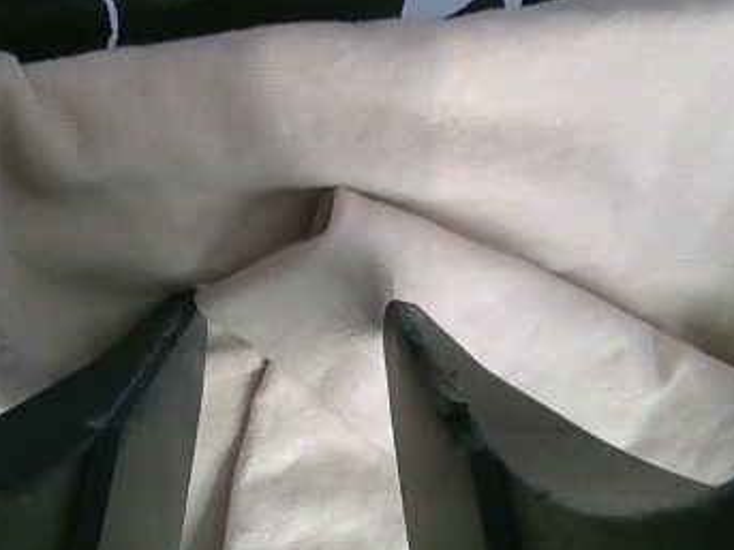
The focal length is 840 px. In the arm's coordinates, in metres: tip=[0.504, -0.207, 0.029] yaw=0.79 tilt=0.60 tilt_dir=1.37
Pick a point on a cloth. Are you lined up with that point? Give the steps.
Cloth: at (681, 197)
Going straight down, the gripper lands at: (292, 315)
Error right in the image ≈ 0.110 m
Error up in the image ≈ -0.008 m (measured parallel to the ground, though from here the point appears above the landing spot)
Image right, in the arm's axes = (cos(yaw), sin(yaw)) = (cos(0.79), sin(0.79)) = (0.704, 0.710)
Image up, in the arm's axes = (-sin(yaw), cos(yaw)) = (-0.710, 0.704)
Move = error right * image right + error up * image up = 0.110 * (0.704, 0.710) + (-0.008) * (-0.710, 0.704) = (0.083, 0.072) m
New position = tip + move = (0.504, -0.207) + (0.083, 0.072) = (0.587, -0.135) m
Length of the move = sqrt(0.083^2 + 0.072^2) = 0.110 m
Lined up (within 0.02 m)? 0.110 >= 0.02, so no
